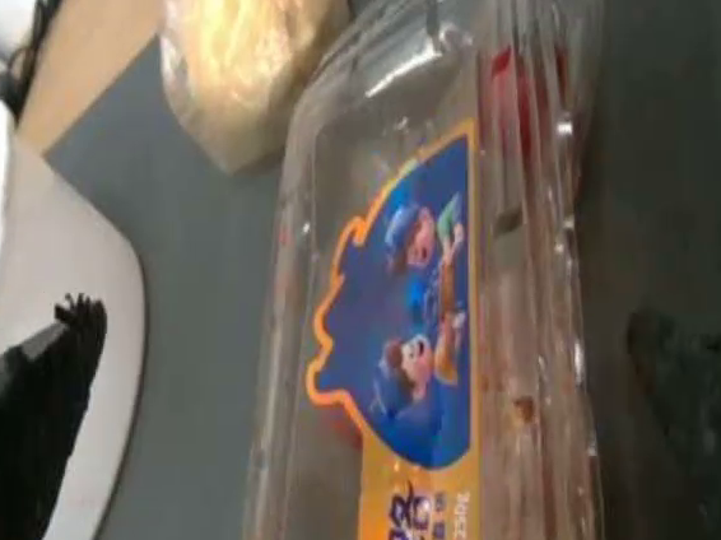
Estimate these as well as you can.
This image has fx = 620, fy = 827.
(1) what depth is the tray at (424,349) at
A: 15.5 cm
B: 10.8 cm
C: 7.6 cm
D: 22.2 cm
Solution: A
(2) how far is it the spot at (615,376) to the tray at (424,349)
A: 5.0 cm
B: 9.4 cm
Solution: A
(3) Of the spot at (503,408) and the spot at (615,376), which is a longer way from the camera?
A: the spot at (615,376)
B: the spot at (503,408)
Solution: A
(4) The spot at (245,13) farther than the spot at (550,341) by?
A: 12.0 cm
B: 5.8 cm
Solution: A
